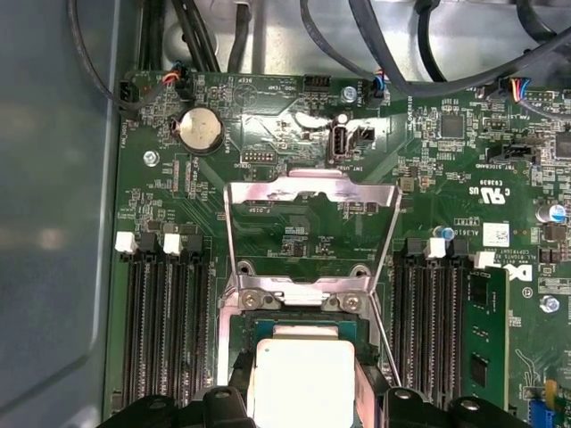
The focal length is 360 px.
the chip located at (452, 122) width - 1.1 centimetres
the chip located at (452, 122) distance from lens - 17.4 centimetres
